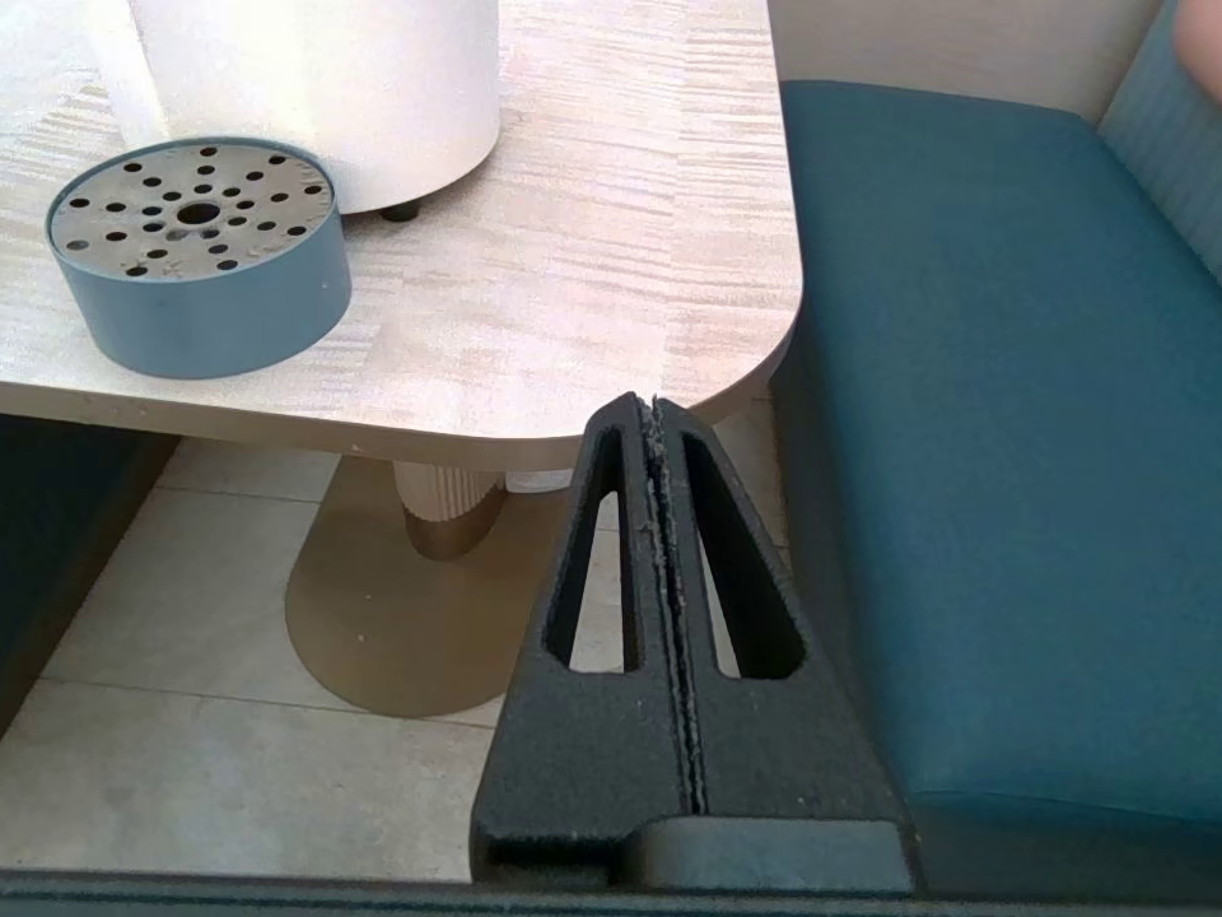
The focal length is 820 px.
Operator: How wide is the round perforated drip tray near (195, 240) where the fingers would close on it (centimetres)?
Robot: 12.0 centimetres
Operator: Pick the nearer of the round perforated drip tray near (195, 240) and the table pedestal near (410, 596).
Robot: the round perforated drip tray
